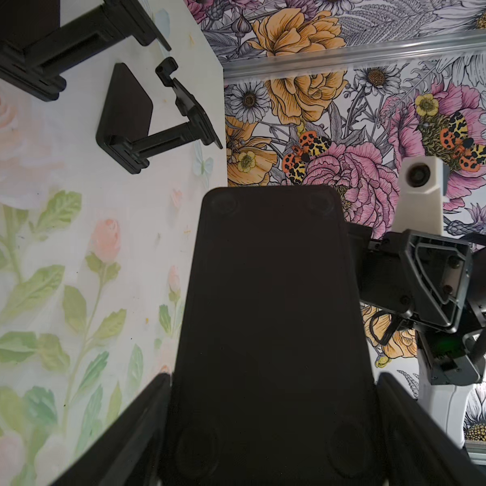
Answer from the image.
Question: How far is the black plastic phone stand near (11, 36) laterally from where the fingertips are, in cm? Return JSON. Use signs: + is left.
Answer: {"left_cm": 21.0}

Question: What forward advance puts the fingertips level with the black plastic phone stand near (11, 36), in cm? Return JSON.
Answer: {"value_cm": 19.6}

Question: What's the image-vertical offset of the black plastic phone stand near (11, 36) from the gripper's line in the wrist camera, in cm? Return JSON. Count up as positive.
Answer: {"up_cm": 12.2}

